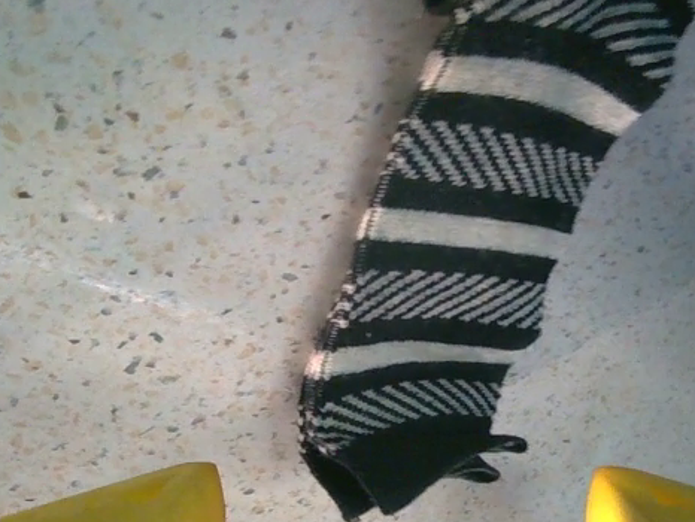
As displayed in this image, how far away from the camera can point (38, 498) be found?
0.164m

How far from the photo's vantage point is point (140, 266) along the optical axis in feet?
0.476

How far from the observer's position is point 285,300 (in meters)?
0.169

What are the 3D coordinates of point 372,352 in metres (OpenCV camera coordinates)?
(0.008, 0.028, 0.179)

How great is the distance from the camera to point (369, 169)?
0.523 ft

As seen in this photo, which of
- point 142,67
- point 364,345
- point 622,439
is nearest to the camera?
point 142,67

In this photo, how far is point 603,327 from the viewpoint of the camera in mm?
250

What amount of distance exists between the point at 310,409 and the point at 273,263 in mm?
48

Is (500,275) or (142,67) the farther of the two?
(500,275)

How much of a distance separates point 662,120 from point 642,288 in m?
0.081

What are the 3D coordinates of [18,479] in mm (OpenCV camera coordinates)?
(-87, 58, 159)

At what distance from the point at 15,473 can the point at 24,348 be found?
0.132 feet

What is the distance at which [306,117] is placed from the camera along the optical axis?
0.145 metres

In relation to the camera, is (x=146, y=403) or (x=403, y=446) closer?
(x=146, y=403)

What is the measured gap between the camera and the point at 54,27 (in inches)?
4.54

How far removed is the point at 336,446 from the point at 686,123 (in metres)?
0.172

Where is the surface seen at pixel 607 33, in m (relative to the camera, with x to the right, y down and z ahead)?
(0.071, -0.062, 0.155)

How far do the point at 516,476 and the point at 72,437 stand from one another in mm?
207

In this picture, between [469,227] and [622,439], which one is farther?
[622,439]

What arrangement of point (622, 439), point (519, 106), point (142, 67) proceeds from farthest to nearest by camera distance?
1. point (622, 439)
2. point (519, 106)
3. point (142, 67)

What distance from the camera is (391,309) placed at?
17.4 cm

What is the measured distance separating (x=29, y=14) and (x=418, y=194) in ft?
0.309

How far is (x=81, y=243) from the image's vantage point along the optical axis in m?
0.137
